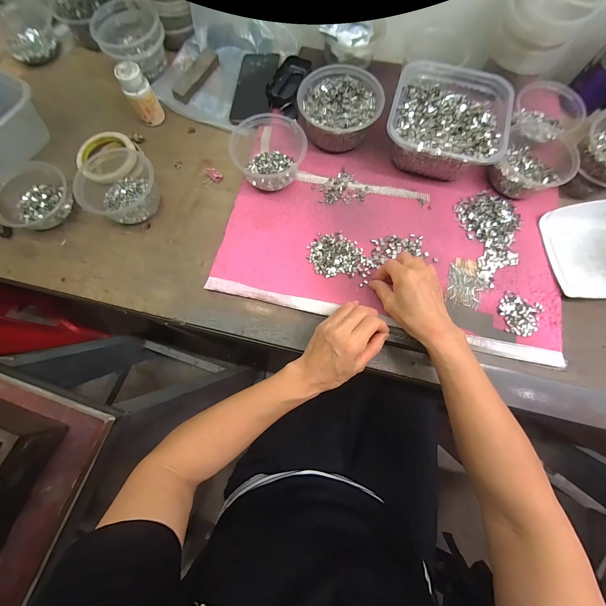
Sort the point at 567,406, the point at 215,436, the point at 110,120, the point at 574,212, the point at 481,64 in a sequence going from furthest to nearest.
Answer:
1. the point at 110,120
2. the point at 481,64
3. the point at 574,212
4. the point at 567,406
5. the point at 215,436

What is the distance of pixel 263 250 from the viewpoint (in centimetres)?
43.0

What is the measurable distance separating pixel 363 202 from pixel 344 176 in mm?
59

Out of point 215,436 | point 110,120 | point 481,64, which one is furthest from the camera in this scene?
point 110,120

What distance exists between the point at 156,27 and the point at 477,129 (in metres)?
0.578

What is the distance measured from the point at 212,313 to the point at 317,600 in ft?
1.089

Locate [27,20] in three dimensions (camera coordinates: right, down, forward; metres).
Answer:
(-0.560, -0.572, 0.555)

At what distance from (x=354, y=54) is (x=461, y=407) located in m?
0.587

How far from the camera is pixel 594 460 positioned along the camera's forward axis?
0.687 metres

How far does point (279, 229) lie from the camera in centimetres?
44.2

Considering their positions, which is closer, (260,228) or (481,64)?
(260,228)

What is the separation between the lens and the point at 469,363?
0.312 metres

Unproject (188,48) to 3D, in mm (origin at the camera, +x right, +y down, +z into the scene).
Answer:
(-223, -497, 535)

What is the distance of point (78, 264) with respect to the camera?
17.28 inches

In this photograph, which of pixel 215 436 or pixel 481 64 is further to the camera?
pixel 481 64

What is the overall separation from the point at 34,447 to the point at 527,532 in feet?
1.873

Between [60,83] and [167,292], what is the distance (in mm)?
427

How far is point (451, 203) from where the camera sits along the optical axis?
45.4 cm

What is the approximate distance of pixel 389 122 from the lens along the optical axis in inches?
15.95

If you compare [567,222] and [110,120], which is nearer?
[567,222]

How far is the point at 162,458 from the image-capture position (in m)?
0.315

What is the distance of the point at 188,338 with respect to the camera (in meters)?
0.938

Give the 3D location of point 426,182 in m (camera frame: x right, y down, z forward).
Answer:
(0.210, -0.205, 0.465)
